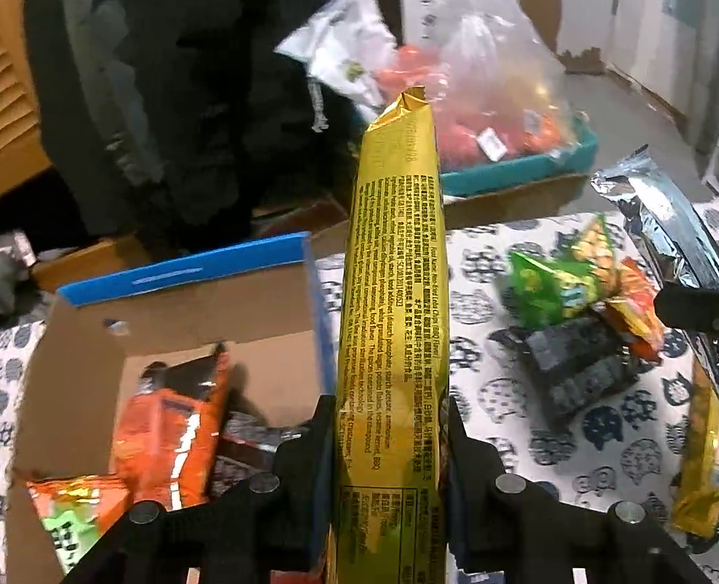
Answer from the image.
[request] Is it the dark packet at (576, 373) or the spot at (206, 156) that's farther from the camera? Answer in a sentence.
[reply] The farther one is the spot at (206, 156).
[request] Please report the distance between the lens and the spot at (606, 439). Answer in a sentence.
[reply] It's about 26.3 cm away.
[request] Give a pixel on a slim gold stick, and its distance along the optical axis in cm.
[reply] (698, 471), 20.6 cm
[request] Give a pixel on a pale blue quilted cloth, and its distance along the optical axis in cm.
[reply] I don't see a pale blue quilted cloth.
[request] Where in the image can you see the open cardboard box?
[reply] (189, 313)
